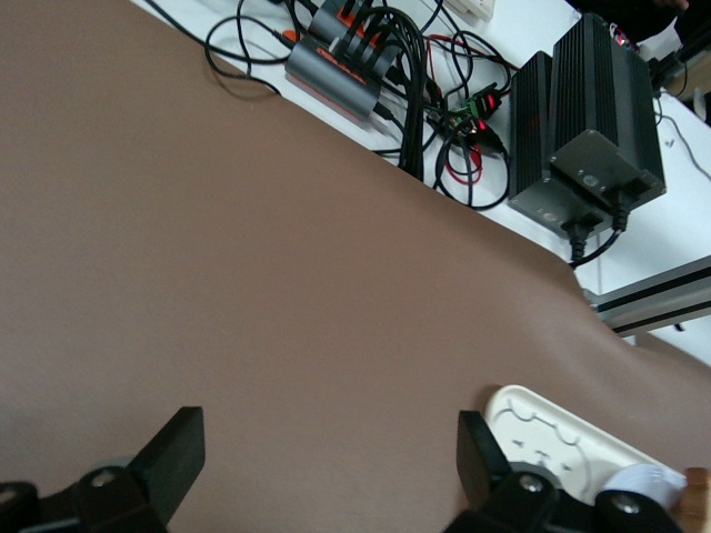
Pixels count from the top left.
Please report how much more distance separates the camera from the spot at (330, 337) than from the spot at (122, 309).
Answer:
5.8 cm.
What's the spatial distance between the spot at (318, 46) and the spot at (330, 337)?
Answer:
29.3 cm.
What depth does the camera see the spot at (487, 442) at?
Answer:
12.5 cm.
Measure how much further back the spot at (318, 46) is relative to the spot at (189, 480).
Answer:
28.9 cm.
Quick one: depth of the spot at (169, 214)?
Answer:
30.6 cm.
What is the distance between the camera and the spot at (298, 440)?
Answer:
28.5 cm.
